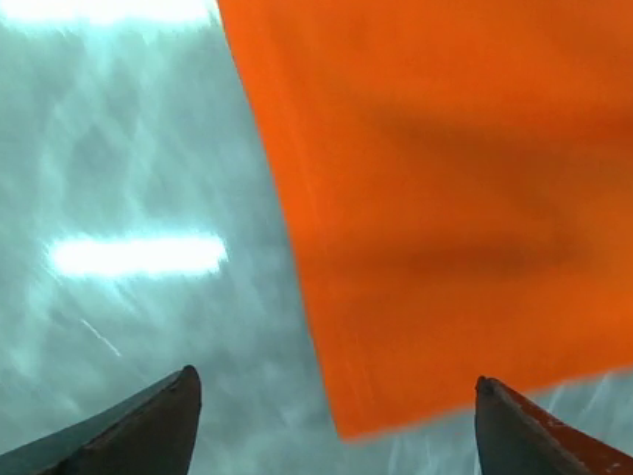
Which side of the fingers is the orange cloth at 552,171 on, and how far over?
a. 3.2 inches right
b. 3.2 inches left
a.
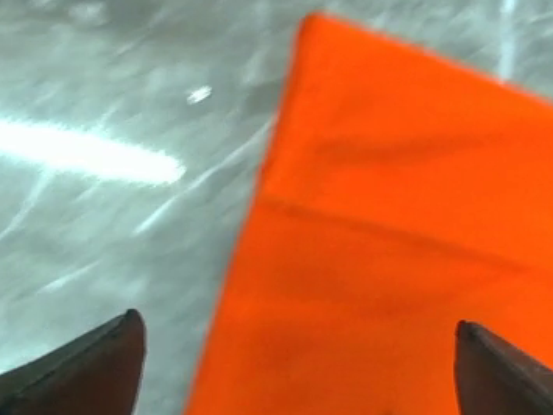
Which side of the fingers is the orange cloth at 433,197 on, and how far over?
a. 2.3 inches left
b. 2.3 inches right
b.
